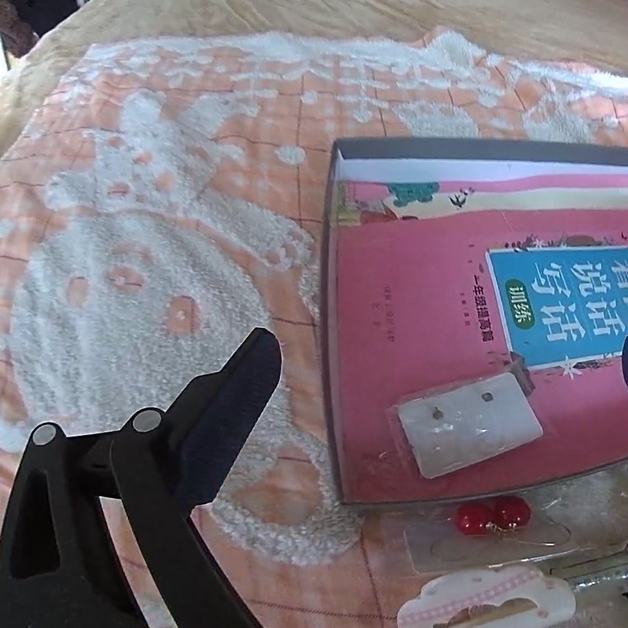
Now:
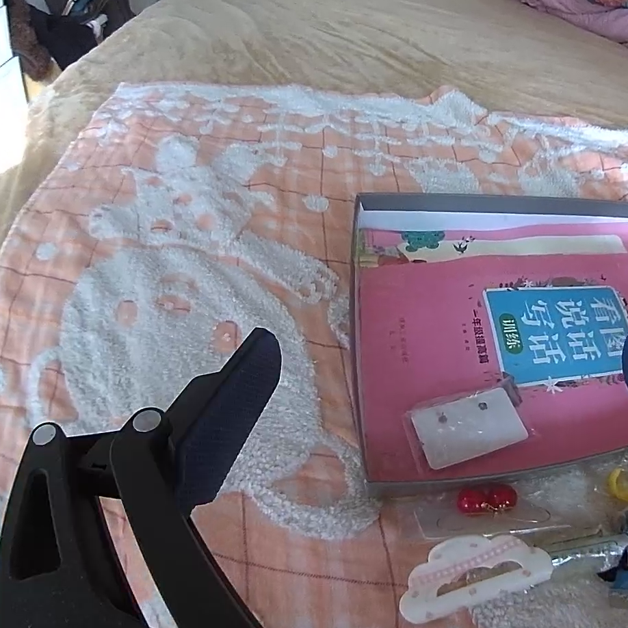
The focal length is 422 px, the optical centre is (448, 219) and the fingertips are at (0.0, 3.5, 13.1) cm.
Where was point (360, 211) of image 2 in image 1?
[339, 160]
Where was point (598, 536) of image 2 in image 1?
[626, 553]
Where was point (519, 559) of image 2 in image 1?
[533, 595]
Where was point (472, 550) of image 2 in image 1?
[475, 585]
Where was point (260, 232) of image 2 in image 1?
[224, 190]
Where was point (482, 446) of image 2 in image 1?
[486, 448]
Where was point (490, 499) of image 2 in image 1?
[497, 517]
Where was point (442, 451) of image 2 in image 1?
[437, 455]
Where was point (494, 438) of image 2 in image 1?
[502, 438]
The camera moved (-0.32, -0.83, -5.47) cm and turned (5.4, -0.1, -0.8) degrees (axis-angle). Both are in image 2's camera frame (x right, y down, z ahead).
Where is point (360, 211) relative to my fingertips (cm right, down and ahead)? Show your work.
Same point in image 1: (339, 160)
Lens distortion: too large to triangulate
Estimated depth: about 34.7 cm
Right of the camera = (x - centre x) * depth / focal length = (360 - 448) * 34.7 / 422 = -7.2 cm
Down from the camera = (y - centre y) * depth / focal length = (211 - 219) * 34.7 / 422 = -0.7 cm
From the fingertips = (right, down, depth) - fingertips = (-7.2, -0.7, 34.7) - (0.0, 3.5, 13.1) = (-7.2, -4.2, 21.6) cm
Between the fingers? no
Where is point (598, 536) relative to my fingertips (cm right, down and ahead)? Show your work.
Same point in image 1: (626, 553)
Lens distortion: too large to triangulate
Estimated depth: about 17.9 cm
Right of the camera: about 8.6 cm
Down from the camera: about 18.2 cm
From the fingertips = (right, down, depth) - fingertips = (8.6, 18.2, 17.9) - (0.0, 3.5, 13.1) = (8.6, 14.7, 4.8) cm
Between the fingers? no
